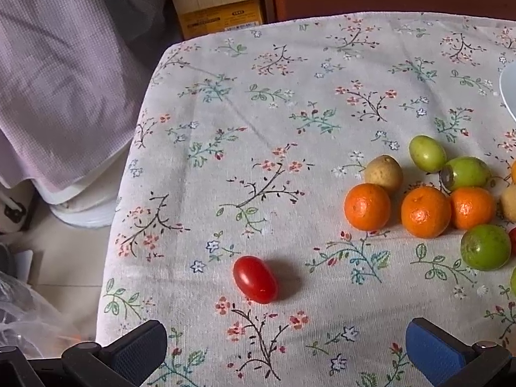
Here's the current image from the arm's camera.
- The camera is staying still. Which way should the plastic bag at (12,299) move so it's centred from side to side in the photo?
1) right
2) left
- 1) right
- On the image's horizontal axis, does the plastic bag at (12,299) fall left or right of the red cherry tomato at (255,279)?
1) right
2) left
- 2) left
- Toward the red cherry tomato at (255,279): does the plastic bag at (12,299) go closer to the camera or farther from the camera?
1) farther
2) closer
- 2) closer
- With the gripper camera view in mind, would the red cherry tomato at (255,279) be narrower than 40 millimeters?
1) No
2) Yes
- 2) Yes
